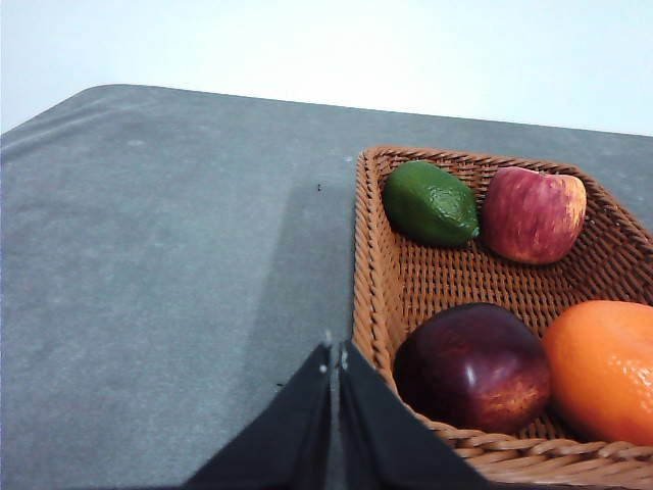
Which one is closer up, point <603, 281> or point <616, 369>? Reply in plain English. -> I'd say point <616, 369>.
Which one is closer up, point <354, 338> or point <281, 266>? Reply in plain English. -> I'd say point <354, 338>.
Which one is closer up, point <611, 120> or point <428, 213>? Reply in plain English. -> I'd say point <428, 213>.
is the camera less than 49 inches away from point <441, 114> -> yep
